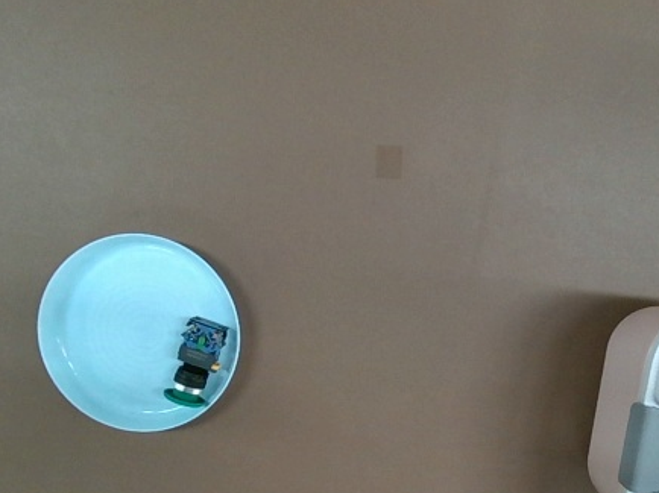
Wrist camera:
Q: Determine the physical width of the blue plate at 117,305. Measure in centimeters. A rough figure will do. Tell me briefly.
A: Somewhere near 19 centimeters.
